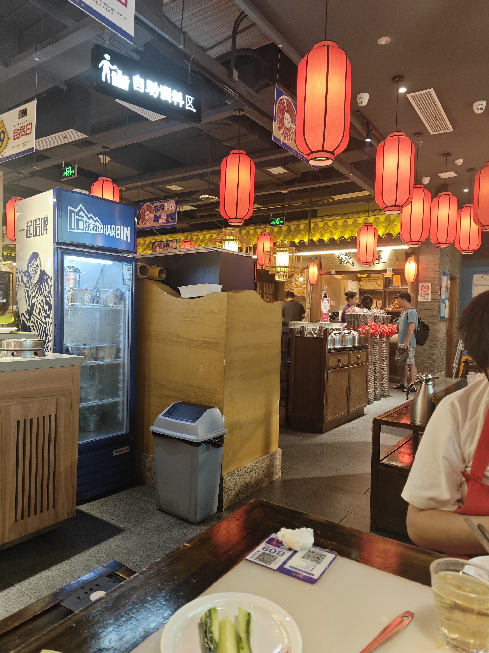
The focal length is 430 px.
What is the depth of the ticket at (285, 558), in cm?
71.2
